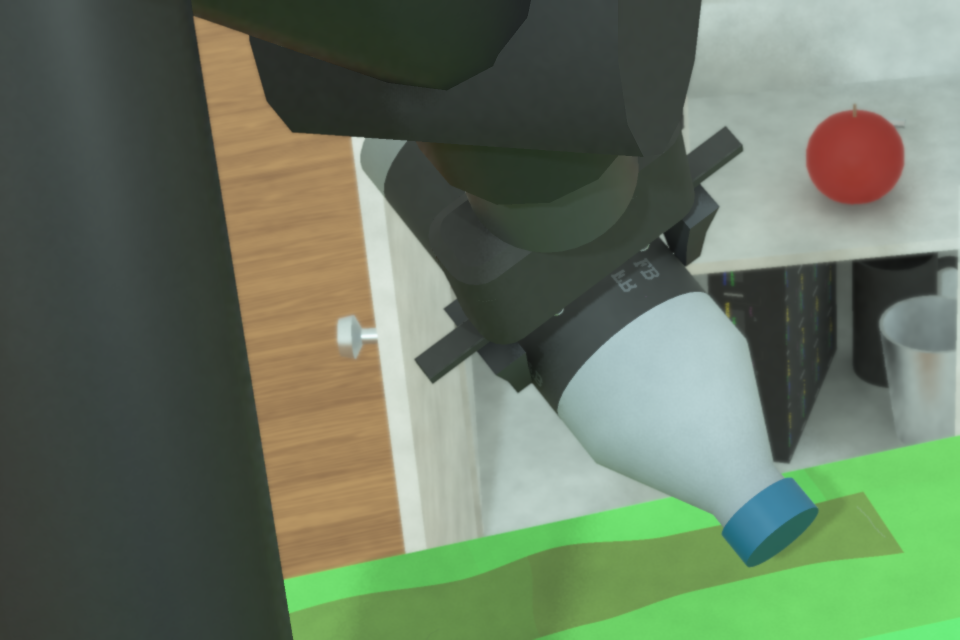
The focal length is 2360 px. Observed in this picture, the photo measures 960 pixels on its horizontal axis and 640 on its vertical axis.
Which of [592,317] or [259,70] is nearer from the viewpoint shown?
[259,70]

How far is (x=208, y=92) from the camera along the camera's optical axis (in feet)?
10.60

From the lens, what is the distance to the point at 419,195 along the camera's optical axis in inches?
31.85

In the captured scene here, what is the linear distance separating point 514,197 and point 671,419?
0.16 m

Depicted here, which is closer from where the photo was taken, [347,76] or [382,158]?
[347,76]

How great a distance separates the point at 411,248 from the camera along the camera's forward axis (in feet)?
4.99

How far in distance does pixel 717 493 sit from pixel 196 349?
37.2 centimetres

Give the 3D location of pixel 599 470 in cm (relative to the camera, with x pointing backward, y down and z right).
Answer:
(-194.9, 12.4, 9.9)

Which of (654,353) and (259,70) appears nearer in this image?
(259,70)

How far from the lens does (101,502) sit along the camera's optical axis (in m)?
0.42

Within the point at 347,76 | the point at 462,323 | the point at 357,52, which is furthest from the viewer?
the point at 462,323

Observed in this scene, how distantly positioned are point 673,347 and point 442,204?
97 mm

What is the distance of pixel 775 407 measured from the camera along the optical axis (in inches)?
75.11

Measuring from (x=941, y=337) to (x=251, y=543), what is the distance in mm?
1557

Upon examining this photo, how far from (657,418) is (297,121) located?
228mm

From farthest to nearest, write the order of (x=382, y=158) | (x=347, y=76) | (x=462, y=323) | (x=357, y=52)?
1. (x=382, y=158)
2. (x=462, y=323)
3. (x=347, y=76)
4. (x=357, y=52)

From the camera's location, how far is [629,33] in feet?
1.76

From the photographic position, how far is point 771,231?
1.78 m

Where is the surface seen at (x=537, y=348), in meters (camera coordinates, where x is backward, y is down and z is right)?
(-0.785, 0.009, 0.019)

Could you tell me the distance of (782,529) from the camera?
76.2 centimetres

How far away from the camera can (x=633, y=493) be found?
1917 mm

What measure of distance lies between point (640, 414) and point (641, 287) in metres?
0.04

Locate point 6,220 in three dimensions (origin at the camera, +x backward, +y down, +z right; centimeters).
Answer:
(-39.3, -1.7, -7.9)
